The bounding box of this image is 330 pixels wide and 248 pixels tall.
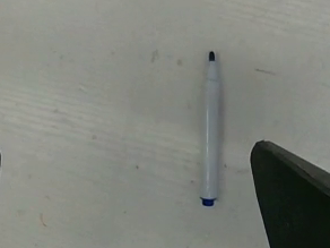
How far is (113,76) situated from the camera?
268mm

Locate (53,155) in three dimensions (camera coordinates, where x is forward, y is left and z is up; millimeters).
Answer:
(284, 72, -20)

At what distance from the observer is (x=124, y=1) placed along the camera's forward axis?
259 millimetres

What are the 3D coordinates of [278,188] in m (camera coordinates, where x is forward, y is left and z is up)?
(0.128, -0.031, -0.018)

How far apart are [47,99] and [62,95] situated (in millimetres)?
10

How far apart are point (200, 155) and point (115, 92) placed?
0.207 ft

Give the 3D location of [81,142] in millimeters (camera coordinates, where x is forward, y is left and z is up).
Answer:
(279, 52, -11)

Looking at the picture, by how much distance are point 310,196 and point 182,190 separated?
170 millimetres

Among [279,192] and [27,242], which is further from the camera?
[27,242]

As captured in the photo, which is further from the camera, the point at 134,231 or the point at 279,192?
the point at 134,231

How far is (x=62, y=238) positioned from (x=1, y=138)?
7.6 cm

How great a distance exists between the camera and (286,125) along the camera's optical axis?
257 millimetres

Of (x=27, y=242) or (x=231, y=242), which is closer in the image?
(x=231, y=242)

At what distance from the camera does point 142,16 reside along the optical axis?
0.850 ft

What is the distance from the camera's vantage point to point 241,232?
272 millimetres

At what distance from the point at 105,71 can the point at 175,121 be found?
2.05 inches

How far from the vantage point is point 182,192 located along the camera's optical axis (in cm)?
27.4

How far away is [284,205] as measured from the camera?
12.5 cm

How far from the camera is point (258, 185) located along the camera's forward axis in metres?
0.150

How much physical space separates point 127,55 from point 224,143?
0.253ft

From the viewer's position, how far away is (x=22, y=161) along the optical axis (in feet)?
0.946

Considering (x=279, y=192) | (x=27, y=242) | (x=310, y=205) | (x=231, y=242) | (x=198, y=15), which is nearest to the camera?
(x=310, y=205)

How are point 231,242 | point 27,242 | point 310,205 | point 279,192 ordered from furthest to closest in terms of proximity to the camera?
point 27,242 → point 231,242 → point 279,192 → point 310,205
